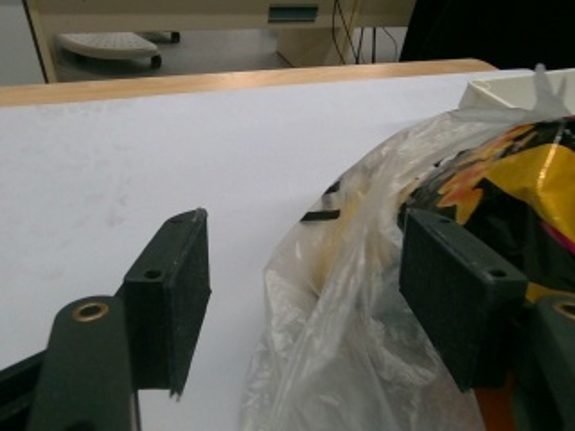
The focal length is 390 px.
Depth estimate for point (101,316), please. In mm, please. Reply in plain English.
In this image, the depth of point (101,316) is roughly 63 mm.
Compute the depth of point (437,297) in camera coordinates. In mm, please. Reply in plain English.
From the lens, point (437,297) is about 84 mm away.
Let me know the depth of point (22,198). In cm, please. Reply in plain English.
The estimated depth of point (22,198) from the camera is 27.0 cm.
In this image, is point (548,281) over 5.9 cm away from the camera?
yes
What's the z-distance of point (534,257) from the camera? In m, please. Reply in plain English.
The z-distance from the camera to point (534,257) is 0.091 m.
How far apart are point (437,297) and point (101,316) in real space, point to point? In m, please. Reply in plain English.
As the crow flies, point (437,297) to point (101,316) is 0.066 m.
